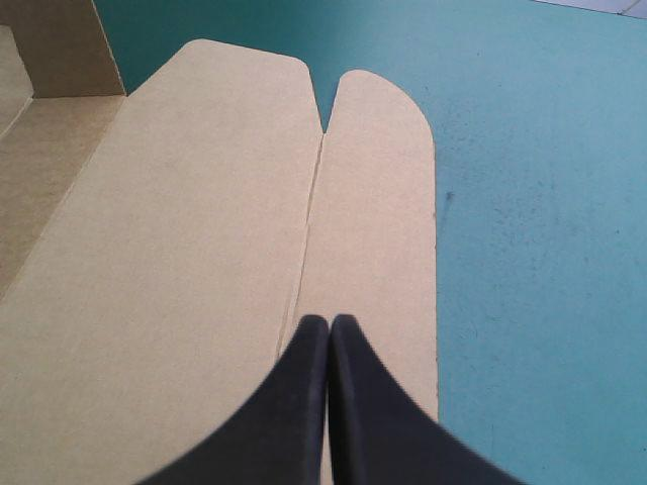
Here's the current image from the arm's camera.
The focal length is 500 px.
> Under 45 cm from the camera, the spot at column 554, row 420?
yep
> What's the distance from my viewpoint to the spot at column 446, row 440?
approximately 7 cm
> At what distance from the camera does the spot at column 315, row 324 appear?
approximately 11 cm
